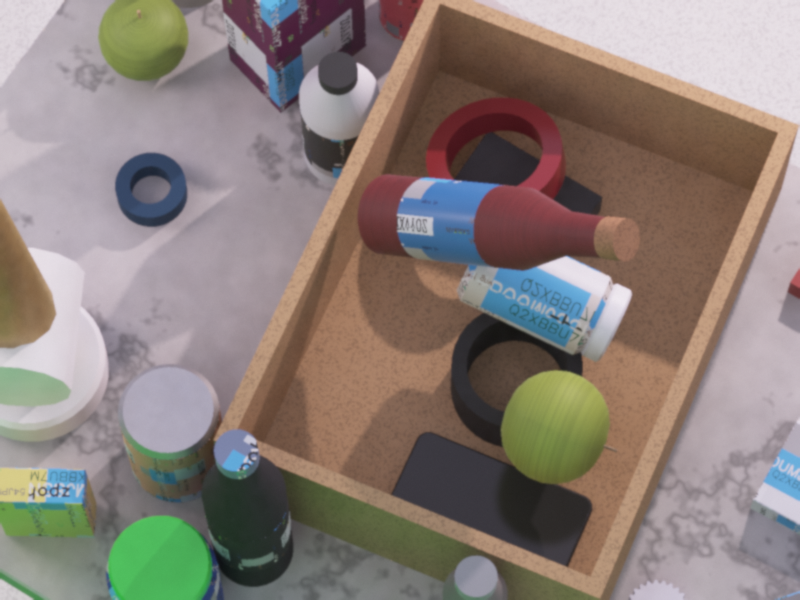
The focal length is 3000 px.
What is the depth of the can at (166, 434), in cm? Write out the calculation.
Physical size: about 7.2 cm
Edge pixels: (125, 446), (221, 420)
Apparent size = sqrt((221 - 125)^2 + (446 - 420)^2) = 99 px
Distance from the camera = focal length * physical size / apparent size = 3000 * 7.2 / 99 = 218.2 cm
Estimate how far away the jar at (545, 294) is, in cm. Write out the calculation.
Physical size: about 10.4 cm
Edge pixels: (489, 267), (616, 328)
Apparent size = sqrt((616 - 489)^2 + (328 - 267)^2) = 141 px
Distance from the camera = focal length * physical size / apparent size = 3000 * 10.4 / 141 = 221.3 cm
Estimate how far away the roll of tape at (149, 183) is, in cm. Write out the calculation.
Physical size: about 6.0 cm
Edge pixels: (144, 153), (158, 225)
Apparent size = sqrt((158 - 144)^2 + (225 - 153)^2) = 73 px
Distance from the camera = focal length * physical size / apparent size = 3000 * 6.0 / 73 = 246.6 cm
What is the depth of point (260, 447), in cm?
216.2
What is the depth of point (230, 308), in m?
2.330
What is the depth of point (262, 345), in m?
2.191
